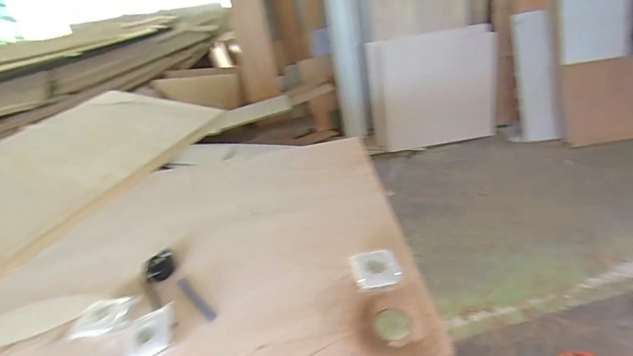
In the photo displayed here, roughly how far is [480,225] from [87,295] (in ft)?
5.385

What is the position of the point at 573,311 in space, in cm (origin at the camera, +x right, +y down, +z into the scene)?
(98.8, 51.4, 141.1)

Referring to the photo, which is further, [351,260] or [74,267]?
[74,267]

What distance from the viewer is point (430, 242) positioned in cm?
173.8

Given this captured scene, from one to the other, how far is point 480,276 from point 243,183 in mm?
1138

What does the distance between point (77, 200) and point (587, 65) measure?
257.2cm

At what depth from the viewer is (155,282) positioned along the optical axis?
0.777 m

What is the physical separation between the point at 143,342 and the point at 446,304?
1.230 metres

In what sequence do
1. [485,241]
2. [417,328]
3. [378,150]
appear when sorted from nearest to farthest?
[417,328]
[485,241]
[378,150]

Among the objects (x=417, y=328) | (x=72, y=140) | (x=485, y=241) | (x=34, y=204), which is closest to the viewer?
(x=417, y=328)

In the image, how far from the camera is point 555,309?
1.430m

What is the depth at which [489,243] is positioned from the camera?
1.702 m

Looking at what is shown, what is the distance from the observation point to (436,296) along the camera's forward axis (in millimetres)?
1539

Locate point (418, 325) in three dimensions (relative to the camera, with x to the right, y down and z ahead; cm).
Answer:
(17.6, 25.6, 63.5)

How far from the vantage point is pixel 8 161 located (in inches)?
47.00

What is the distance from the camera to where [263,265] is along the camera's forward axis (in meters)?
0.800

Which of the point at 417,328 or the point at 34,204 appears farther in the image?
the point at 34,204

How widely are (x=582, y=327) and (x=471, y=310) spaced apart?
0.385m

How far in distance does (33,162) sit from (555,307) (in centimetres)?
196.7

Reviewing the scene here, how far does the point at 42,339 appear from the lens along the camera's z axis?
698mm

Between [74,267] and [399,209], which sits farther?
[399,209]

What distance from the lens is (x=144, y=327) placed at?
2.153 ft

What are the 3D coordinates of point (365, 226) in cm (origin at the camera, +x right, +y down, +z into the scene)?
(11.4, 11.2, 84.9)
